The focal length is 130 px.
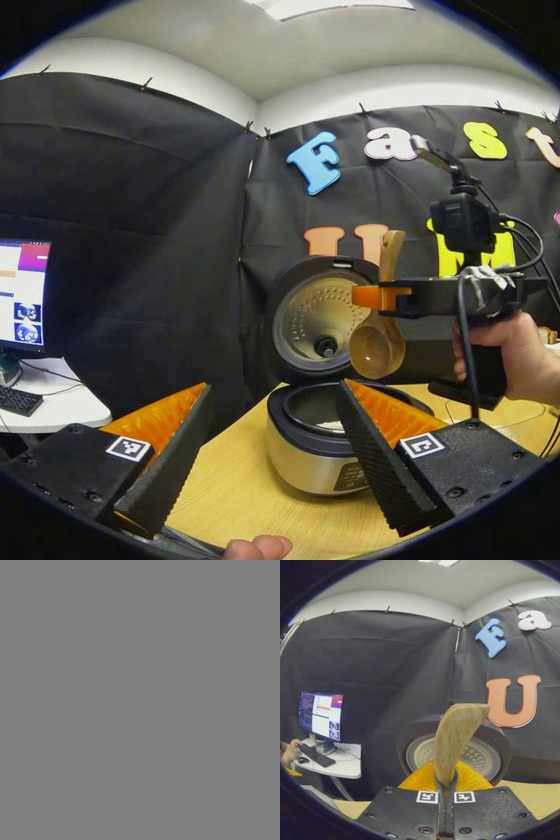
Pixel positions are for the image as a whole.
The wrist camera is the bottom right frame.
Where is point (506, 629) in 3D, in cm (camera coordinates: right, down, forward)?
(57.2, -60.8, 62.9)

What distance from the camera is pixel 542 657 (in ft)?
1.33

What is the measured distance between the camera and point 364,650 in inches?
42.23

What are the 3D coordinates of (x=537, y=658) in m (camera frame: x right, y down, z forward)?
(0.609, -0.287, 0.441)

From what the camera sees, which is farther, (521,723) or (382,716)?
(382,716)

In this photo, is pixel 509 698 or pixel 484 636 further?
pixel 484 636

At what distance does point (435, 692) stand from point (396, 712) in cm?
35.8

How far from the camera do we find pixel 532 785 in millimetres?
277

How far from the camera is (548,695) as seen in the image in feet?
1.22

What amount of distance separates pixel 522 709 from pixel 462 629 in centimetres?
102.1

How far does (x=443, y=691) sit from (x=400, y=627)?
2.727ft

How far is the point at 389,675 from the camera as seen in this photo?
106.1 cm

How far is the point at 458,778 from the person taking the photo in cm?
8.6

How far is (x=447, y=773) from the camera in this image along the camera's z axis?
84 millimetres

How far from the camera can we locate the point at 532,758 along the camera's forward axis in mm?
374

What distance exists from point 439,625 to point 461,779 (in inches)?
55.18

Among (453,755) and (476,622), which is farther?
(476,622)
